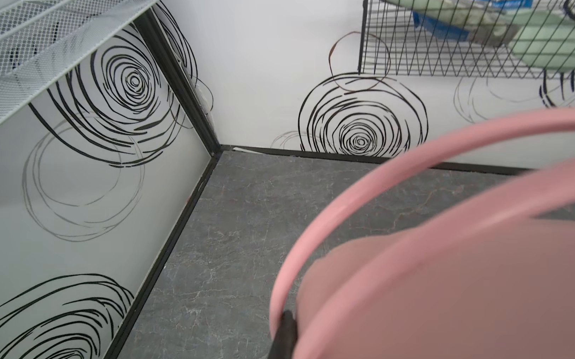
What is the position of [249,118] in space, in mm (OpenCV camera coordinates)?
(-102, -155, 657)

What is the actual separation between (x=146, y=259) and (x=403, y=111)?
0.665 m

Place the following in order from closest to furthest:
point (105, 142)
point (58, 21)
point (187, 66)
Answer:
point (58, 21) < point (105, 142) < point (187, 66)

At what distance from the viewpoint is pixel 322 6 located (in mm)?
418

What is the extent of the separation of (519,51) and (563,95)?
329mm

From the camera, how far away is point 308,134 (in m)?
0.639

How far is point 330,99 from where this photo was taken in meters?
0.551

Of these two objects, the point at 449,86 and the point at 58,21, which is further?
the point at 449,86

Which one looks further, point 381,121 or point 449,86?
point 381,121

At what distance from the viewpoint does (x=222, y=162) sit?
2.194 feet

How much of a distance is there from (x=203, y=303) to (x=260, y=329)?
124 millimetres

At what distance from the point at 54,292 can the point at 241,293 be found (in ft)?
0.964

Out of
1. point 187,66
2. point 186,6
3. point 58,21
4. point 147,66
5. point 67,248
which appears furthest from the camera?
point 187,66

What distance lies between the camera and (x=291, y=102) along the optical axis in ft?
1.921

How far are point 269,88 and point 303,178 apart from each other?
0.220 meters

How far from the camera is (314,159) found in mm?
624

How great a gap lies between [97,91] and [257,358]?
0.509 metres

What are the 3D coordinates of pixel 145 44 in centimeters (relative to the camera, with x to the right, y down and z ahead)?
(-29.3, -26.3, 51.5)

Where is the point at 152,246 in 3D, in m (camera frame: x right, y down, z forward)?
(-0.315, 0.147, 0.569)

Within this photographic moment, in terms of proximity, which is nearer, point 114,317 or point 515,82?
point 515,82

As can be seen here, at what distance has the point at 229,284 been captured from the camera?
46.9 cm

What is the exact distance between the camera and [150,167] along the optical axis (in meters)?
0.552

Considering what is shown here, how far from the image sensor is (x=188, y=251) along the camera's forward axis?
52.6 cm
